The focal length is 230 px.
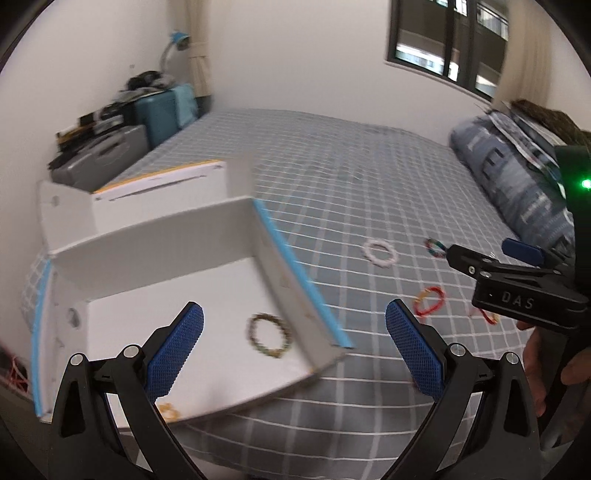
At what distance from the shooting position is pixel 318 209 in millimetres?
527

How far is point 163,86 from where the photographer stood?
791 mm

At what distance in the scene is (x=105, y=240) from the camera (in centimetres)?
22.8

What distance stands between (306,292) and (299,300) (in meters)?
0.028

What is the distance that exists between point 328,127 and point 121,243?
1.030 meters

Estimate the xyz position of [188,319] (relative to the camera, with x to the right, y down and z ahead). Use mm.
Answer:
(-50, 36, 94)

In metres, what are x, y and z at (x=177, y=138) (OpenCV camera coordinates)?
(-0.530, -0.477, 0.864)

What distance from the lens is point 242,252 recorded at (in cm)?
36.5

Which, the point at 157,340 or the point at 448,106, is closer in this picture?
the point at 157,340

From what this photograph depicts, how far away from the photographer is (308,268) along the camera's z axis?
0.379 metres

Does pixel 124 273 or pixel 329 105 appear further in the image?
pixel 329 105

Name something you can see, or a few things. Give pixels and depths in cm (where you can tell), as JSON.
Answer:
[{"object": "white cardboard box", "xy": [207, 236], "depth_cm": 31.1}, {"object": "olive beaded bracelet", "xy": [269, 335]}]

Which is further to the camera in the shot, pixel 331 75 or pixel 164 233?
pixel 331 75

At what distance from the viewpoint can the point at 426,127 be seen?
39.12 inches

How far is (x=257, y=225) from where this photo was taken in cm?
31.1

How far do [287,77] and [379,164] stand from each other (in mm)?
709

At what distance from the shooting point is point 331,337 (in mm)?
187

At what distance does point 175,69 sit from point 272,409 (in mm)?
1575
